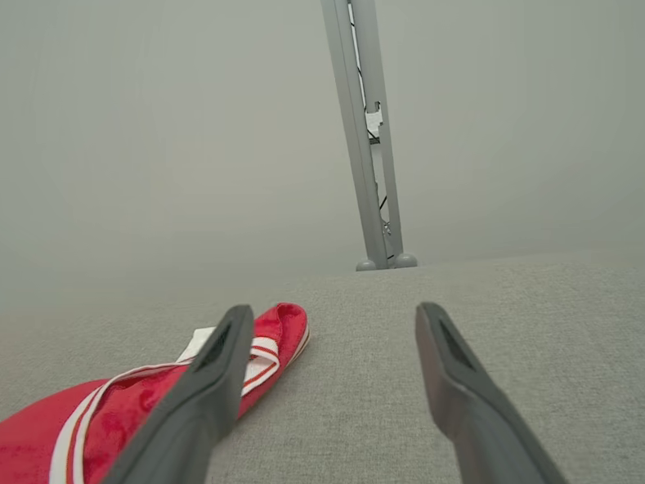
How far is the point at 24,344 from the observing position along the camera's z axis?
0.439 m

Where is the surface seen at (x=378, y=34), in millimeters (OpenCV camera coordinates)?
(80, -294, 574)

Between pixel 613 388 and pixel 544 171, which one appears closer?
pixel 613 388

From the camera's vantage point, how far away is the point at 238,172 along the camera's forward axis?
0.688 m

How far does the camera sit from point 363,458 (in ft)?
0.728

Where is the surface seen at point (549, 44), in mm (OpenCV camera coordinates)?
(306, -266, 536)

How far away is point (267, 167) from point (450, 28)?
1.115 feet

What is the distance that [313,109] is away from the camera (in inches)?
24.56

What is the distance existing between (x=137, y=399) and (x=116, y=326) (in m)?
0.237

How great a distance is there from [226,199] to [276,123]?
16.5 centimetres

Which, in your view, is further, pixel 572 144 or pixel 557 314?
pixel 572 144

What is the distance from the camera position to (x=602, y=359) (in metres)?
0.255

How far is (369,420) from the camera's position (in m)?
0.243

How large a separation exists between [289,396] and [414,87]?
1.600 ft

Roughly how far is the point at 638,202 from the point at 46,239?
3.488ft

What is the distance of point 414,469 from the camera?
0.210m

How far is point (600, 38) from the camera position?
52.0 centimetres

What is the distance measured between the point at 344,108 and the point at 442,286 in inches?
13.88

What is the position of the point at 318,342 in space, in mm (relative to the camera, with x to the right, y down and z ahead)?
(-3, 81, 326)

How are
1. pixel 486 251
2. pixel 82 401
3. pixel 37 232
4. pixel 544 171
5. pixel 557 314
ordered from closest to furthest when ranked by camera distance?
pixel 82 401, pixel 557 314, pixel 544 171, pixel 486 251, pixel 37 232

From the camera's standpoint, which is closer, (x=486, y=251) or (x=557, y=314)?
(x=557, y=314)

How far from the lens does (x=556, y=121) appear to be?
576 mm

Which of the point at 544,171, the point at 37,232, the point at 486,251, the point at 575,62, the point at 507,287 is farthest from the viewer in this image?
the point at 37,232
